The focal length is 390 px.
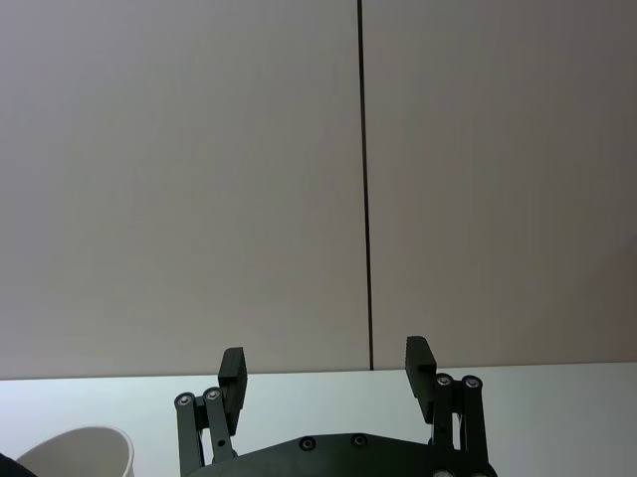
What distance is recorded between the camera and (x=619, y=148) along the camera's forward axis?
0.387 m

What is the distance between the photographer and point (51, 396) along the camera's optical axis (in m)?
0.504

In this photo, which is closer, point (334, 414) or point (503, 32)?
point (503, 32)

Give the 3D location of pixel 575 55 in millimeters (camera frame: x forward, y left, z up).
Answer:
(361, -241, 171)

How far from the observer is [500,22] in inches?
14.03

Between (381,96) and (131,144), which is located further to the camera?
(131,144)

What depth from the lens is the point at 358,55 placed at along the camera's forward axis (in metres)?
0.379

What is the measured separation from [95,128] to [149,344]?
0.901 feet

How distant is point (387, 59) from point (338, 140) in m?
0.090

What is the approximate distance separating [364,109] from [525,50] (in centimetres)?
15.7

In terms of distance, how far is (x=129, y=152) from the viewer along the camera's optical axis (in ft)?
1.390

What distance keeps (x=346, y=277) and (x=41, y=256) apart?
14.68 inches

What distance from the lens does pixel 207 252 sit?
46.1cm

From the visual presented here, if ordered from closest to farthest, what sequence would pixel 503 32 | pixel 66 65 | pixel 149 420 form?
pixel 503 32
pixel 66 65
pixel 149 420

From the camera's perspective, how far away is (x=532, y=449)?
0.382 m

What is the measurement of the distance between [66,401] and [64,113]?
35.4 centimetres

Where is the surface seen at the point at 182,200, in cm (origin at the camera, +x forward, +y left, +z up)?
(43.9, 15.0, 4.4)

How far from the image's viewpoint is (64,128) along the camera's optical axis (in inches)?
16.48

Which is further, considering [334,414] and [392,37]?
[334,414]

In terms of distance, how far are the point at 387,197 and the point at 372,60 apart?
5.44 inches

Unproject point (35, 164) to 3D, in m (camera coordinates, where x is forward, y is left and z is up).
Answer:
(0.434, 0.314, 0.084)

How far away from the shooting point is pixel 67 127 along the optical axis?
1.371 ft

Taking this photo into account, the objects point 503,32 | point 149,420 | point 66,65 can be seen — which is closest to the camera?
point 503,32
